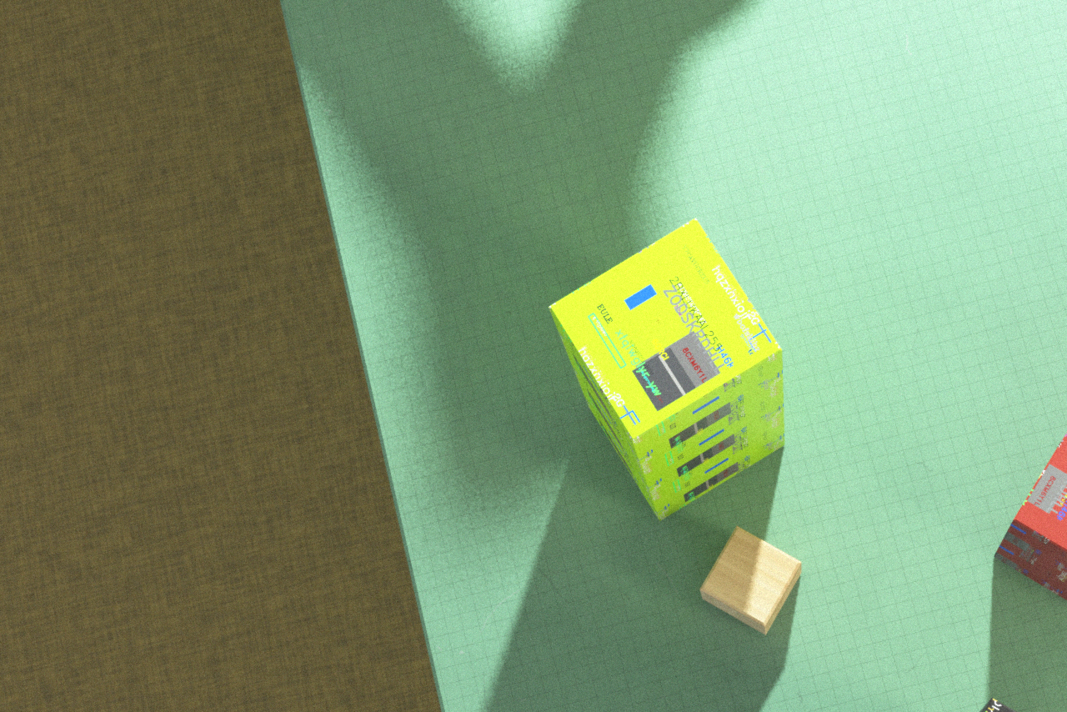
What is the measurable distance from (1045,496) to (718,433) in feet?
0.484

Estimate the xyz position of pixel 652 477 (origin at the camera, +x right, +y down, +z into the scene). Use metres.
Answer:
(0.054, 0.055, 1.031)

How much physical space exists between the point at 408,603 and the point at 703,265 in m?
0.876

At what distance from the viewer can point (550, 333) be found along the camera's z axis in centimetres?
116.5

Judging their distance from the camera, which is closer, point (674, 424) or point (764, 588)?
point (674, 424)

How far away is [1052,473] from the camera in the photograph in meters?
1.013

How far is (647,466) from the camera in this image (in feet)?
3.298

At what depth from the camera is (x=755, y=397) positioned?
1.001 m

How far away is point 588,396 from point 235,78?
0.900 m

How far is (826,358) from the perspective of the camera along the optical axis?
1146 mm

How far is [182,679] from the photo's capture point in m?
1.794

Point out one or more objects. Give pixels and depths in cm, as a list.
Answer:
- cube [751,580]: 108.7 cm

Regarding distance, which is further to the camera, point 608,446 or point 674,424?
point 608,446

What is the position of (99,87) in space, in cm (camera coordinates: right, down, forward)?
(-36.7, -22.7, 192.4)

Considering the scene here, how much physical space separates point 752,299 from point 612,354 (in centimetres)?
21.8

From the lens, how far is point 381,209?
1191mm

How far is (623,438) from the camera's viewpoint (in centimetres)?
99.7

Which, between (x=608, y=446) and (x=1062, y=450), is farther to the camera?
(x=608, y=446)
